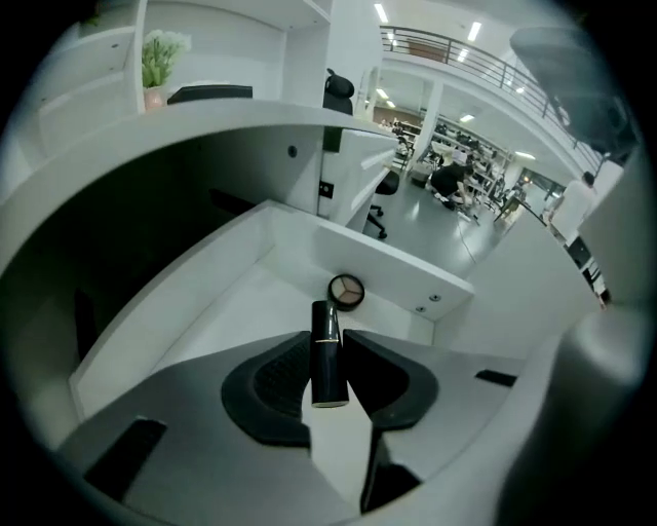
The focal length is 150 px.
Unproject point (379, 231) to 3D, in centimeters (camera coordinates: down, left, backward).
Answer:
(-23.9, -45.5, -127.8)

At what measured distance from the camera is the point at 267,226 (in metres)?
0.221

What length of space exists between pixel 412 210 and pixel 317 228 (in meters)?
1.978

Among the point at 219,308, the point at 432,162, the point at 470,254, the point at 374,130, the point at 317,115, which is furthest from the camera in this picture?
the point at 432,162

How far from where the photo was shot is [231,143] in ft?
0.637

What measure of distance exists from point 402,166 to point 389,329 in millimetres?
4307

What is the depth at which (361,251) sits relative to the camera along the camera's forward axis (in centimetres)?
18.1

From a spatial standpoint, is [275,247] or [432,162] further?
[432,162]

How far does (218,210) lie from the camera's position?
0.327 metres

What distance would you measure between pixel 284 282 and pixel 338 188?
5.86 inches

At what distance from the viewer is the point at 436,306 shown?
0.173m

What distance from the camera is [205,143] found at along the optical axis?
0.714ft

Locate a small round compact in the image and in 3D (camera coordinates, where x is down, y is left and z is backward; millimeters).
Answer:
(347, 291), at (41, -28, -197)

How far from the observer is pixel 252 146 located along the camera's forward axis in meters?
0.183

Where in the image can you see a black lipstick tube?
[327,354]

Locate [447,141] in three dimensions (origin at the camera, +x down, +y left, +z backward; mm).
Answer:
(-2859, -2916, -2612)

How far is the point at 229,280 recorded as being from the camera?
19.5cm

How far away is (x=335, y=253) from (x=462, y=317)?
0.177 metres

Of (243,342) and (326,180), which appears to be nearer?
(243,342)
